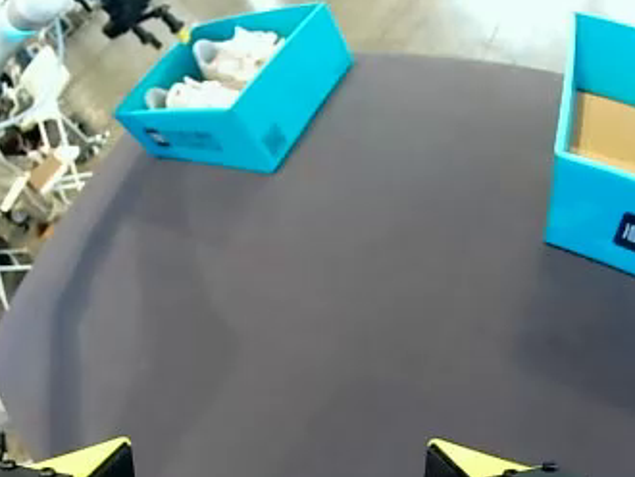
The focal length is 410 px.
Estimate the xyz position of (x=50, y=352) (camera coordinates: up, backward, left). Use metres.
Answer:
(-0.205, -0.633, 0.511)

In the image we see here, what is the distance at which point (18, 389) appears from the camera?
62.5cm

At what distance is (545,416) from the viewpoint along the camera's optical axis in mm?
318

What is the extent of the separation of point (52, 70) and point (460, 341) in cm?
318.9

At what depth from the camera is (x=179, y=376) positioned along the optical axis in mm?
495

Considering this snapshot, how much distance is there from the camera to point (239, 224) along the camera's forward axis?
1.983ft

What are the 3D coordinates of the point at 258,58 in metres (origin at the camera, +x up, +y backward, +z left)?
(0.342, -0.705, 0.102)

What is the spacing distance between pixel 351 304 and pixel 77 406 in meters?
0.475

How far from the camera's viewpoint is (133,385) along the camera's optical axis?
515mm

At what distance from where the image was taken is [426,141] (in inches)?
21.92

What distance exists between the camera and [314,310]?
47.6cm

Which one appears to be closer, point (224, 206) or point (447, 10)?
point (224, 206)

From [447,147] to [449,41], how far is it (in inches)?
73.20

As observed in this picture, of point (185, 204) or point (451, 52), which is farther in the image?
point (451, 52)

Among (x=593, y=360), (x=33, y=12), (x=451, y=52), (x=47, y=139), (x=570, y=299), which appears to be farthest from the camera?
(x=47, y=139)

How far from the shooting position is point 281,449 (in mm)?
394

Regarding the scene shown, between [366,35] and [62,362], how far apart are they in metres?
2.384

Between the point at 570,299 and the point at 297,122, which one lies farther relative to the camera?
the point at 297,122

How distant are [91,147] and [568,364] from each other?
3.576m

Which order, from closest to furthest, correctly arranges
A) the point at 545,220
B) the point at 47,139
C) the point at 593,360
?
the point at 593,360, the point at 545,220, the point at 47,139

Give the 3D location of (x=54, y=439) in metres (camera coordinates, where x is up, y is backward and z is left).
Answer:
(-0.329, -0.518, 0.446)

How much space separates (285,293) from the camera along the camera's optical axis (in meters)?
0.505

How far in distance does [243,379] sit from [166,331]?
0.160 meters
